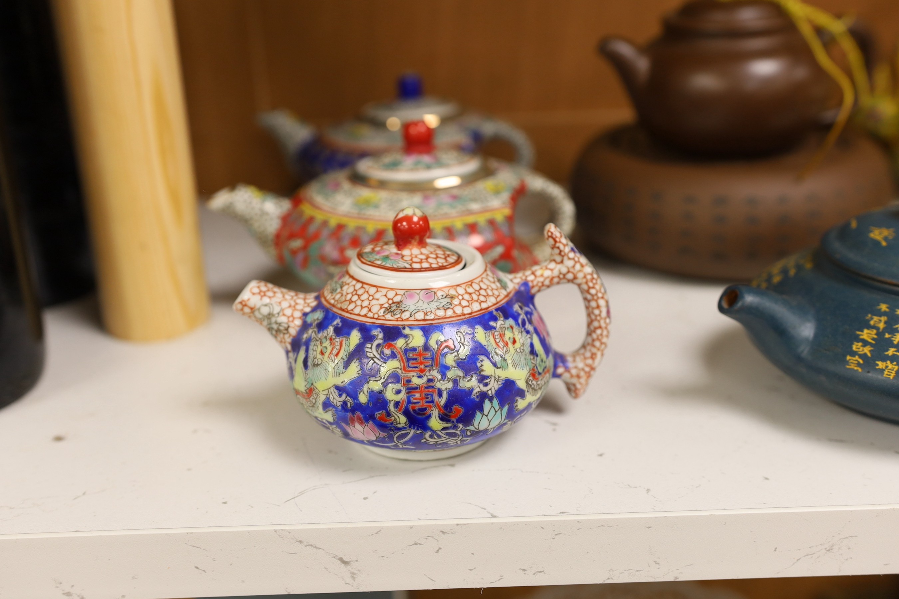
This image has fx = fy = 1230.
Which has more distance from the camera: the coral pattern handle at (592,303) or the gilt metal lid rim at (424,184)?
That would be the gilt metal lid rim.
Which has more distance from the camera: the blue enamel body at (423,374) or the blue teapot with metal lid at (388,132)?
That would be the blue teapot with metal lid.
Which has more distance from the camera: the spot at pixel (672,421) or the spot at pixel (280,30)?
That would be the spot at pixel (280,30).
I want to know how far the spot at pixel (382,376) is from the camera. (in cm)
I'd estimate 46.7 centimeters.
